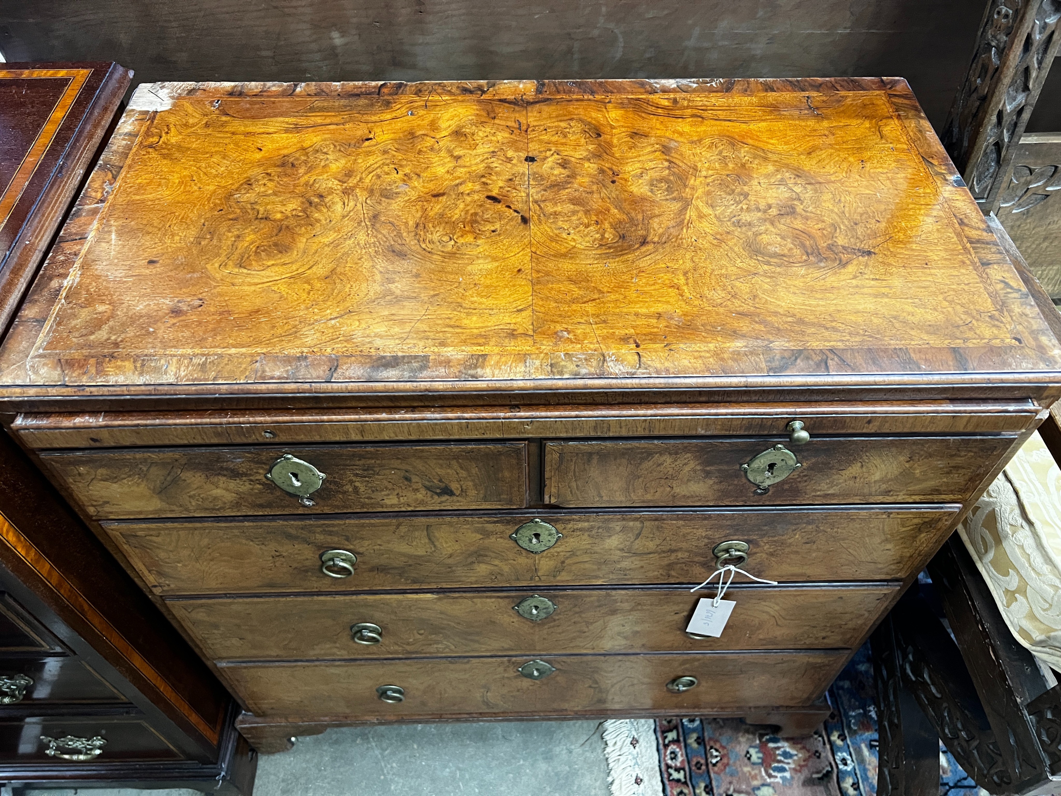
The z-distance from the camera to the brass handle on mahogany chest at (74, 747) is 132 centimetres.
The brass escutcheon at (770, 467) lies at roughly 99 centimetres from the camera.
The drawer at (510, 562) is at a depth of 111 centimetres.
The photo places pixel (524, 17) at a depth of 128 centimetres.
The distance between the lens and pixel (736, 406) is 94 centimetres.
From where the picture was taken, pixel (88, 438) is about 95 centimetres away.
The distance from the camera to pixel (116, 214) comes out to 105 centimetres.
